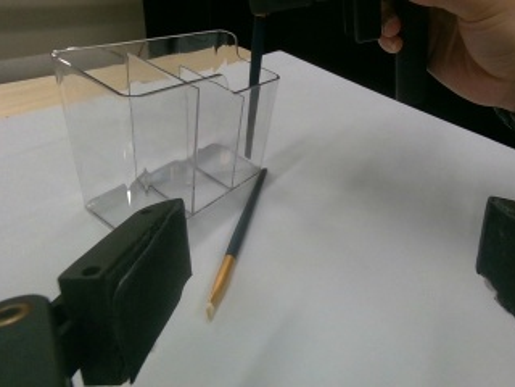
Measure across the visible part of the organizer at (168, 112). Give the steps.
True span ≈ 13.1 cm
Opposite edges: (69, 140), (271, 111)
Span in pixels = √((271 - 69)² + (140 - 111)²) = 204 px
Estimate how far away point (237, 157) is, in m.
0.26
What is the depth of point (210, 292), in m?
0.20
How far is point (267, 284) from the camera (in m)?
0.22
